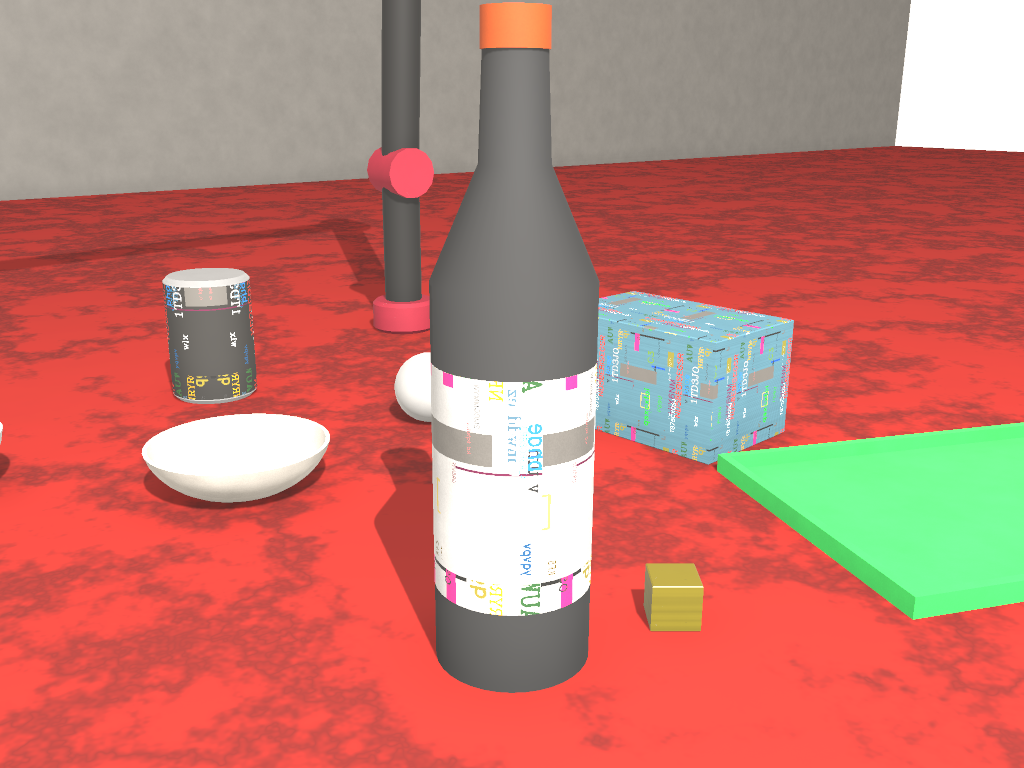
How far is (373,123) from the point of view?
306.8 centimetres

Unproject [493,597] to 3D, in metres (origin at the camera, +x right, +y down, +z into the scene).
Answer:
(-0.008, 0.096, 0.446)

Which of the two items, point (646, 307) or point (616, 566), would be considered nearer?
point (616, 566)

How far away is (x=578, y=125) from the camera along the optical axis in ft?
11.896

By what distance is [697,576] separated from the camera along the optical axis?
51.4 cm

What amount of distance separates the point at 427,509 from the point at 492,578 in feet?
0.723

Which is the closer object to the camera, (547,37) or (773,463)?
(547,37)

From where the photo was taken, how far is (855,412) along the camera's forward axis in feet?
2.826

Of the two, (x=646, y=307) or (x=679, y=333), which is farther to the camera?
(x=646, y=307)

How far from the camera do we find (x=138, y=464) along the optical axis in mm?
735

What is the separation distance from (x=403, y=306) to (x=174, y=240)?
2.866 ft

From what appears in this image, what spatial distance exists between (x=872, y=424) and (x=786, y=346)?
117mm

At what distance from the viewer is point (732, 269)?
1547mm

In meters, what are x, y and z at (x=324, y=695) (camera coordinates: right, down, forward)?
(-0.086, 0.143, 0.456)

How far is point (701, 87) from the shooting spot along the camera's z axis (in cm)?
401.8

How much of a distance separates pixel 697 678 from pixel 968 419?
0.492 meters

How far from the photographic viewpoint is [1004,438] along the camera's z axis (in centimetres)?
78.7
